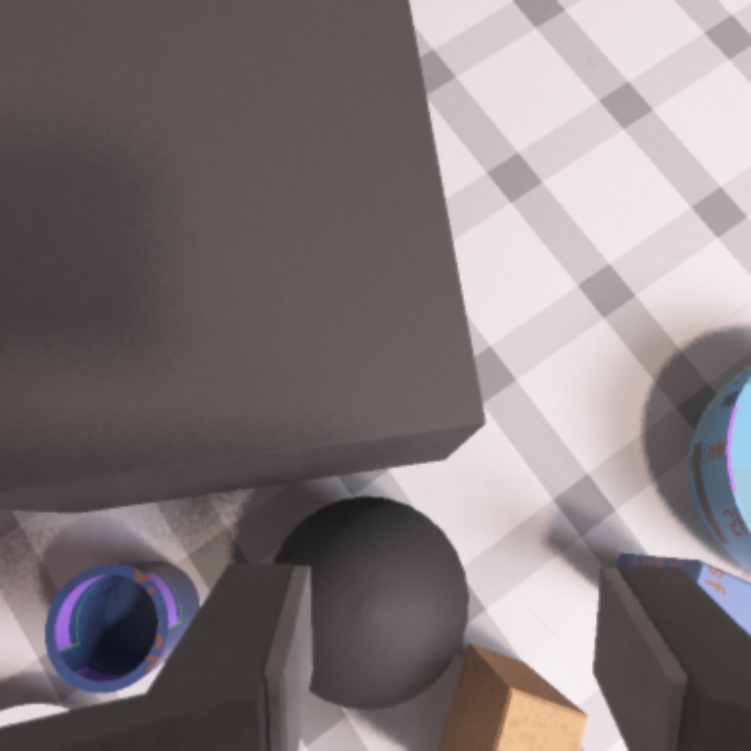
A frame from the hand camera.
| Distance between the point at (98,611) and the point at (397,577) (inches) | 4 |
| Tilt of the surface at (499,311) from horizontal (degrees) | 0 |
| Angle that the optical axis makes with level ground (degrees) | 77 |
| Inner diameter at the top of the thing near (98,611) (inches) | 1 |
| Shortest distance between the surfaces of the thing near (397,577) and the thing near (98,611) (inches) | 1 |
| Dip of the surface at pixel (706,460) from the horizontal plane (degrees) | 86 |
